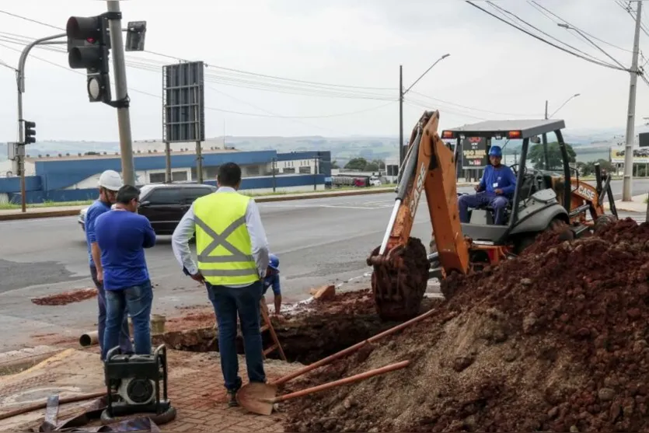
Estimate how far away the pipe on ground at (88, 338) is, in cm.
869.5
